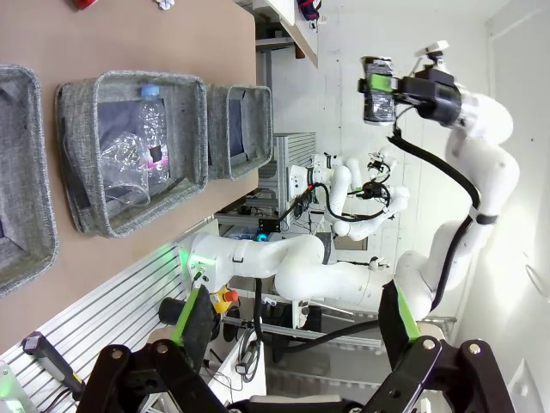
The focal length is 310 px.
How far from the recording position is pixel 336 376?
2924 millimetres

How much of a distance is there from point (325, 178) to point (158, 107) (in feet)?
5.33

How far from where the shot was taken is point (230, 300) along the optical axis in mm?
1035

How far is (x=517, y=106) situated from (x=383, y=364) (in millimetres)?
2972

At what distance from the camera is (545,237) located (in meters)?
1.68

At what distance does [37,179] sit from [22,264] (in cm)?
10.7

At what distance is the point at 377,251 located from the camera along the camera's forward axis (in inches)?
144.34

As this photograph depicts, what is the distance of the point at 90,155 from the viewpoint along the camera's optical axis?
12.79 inches

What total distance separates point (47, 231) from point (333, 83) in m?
3.57

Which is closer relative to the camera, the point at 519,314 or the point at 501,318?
the point at 519,314

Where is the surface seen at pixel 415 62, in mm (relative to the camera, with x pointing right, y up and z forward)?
(1549, 1687, 3023)

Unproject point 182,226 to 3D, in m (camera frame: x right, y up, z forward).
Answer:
(-0.212, -0.034, 0.667)

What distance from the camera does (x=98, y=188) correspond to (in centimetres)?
33.9

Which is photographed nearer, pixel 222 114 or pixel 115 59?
pixel 115 59

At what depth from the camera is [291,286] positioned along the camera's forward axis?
800 millimetres

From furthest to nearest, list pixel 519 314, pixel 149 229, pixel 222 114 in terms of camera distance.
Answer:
pixel 519 314
pixel 222 114
pixel 149 229

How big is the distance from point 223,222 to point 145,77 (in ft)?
5.84

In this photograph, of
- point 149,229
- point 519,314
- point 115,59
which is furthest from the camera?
point 519,314

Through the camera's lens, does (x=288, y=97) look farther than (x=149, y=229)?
Yes

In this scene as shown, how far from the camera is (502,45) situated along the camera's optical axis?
2.33 metres

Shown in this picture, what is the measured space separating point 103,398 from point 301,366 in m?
3.44

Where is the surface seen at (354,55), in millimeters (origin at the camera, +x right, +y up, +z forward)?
(877, 1802, 3232)

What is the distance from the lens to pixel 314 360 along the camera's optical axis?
3.15 m
